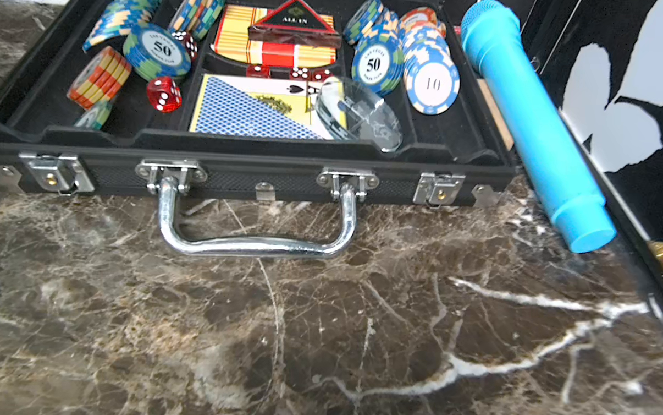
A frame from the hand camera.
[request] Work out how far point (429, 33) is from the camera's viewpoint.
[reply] 0.290 metres
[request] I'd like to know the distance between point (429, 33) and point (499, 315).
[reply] 0.203 metres
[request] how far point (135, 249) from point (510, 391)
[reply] 0.208 metres
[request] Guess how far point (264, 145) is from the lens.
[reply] 0.208 metres
